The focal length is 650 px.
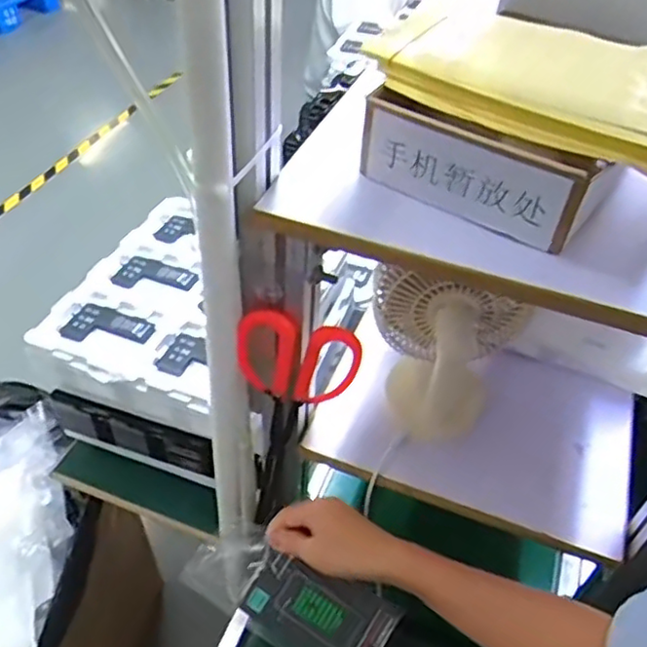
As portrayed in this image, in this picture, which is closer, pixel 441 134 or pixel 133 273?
pixel 441 134

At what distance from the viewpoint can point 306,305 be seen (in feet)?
1.70

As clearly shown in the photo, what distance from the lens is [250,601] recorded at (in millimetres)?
619

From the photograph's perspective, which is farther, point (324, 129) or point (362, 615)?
point (362, 615)

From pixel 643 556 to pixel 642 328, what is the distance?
25.8cm

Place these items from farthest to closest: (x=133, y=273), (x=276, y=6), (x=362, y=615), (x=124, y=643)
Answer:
(x=124, y=643) → (x=133, y=273) → (x=362, y=615) → (x=276, y=6)

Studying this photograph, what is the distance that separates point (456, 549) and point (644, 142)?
0.59 m

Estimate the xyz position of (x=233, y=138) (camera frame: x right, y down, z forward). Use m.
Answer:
(-0.057, -0.116, 0.411)

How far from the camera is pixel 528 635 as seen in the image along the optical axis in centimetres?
49.7

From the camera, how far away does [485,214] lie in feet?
1.44

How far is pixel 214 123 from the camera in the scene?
38.3cm

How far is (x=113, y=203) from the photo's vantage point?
2277 millimetres

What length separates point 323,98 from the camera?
1.23 meters

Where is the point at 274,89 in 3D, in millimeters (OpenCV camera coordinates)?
(-32, -152, 423)

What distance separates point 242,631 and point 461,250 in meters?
0.41

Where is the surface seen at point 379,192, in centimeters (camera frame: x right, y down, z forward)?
(4.2, -9.8, 48.7)

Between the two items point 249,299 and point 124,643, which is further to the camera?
point 124,643

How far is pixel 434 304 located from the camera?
56.9 cm

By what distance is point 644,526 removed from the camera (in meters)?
0.55

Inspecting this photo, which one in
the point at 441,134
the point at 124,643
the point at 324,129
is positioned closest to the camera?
the point at 441,134

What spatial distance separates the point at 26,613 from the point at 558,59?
895 mm

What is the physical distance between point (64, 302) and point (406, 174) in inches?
19.30

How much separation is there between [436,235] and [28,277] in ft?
7.21
